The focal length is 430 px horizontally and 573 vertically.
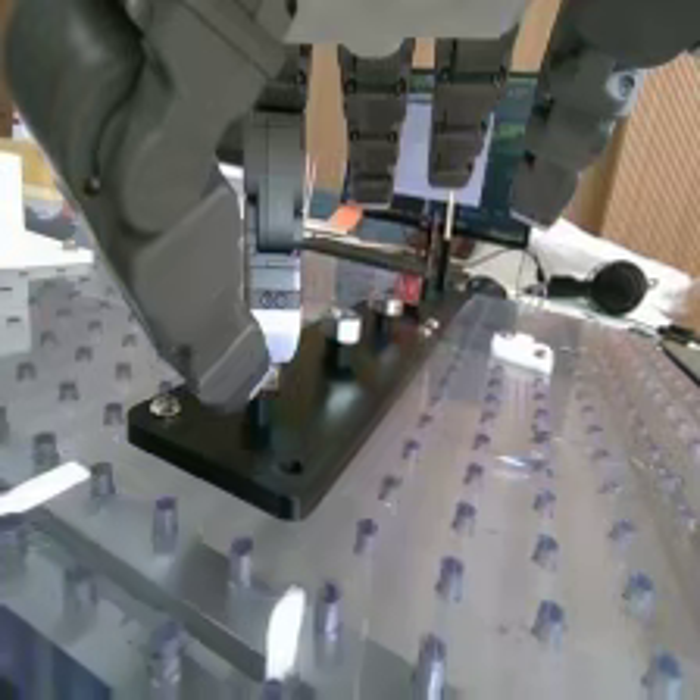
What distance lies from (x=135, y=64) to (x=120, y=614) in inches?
3.13

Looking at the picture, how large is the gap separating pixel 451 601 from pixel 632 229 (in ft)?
8.935

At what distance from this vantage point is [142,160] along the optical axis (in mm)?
62

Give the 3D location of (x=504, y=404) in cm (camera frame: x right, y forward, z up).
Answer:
(7.7, 22.0, -2.2)

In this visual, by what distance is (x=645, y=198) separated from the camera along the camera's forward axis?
7.481ft

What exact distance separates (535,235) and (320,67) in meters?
2.455

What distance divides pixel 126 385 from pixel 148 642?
109 millimetres

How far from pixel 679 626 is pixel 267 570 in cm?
10.6

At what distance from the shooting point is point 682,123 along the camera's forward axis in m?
2.185

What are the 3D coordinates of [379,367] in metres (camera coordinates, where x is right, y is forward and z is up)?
(0.013, 0.216, -0.007)

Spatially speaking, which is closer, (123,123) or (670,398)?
(123,123)

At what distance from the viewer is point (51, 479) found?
0.120m

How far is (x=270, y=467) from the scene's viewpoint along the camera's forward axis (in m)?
0.129

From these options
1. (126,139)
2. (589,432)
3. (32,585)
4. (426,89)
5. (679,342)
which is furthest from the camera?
(426,89)

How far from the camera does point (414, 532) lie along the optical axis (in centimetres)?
12.5

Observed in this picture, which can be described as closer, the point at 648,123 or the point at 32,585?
the point at 32,585

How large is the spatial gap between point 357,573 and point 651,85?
281.8 centimetres

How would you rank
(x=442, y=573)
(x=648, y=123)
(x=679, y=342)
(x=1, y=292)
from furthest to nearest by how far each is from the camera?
(x=648, y=123), (x=679, y=342), (x=1, y=292), (x=442, y=573)

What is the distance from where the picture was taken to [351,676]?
0.085 m

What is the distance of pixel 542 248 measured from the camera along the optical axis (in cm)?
111.0

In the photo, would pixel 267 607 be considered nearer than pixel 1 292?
Yes

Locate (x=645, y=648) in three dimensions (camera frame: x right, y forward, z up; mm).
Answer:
(70, 102, -55)

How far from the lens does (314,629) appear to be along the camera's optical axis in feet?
0.304
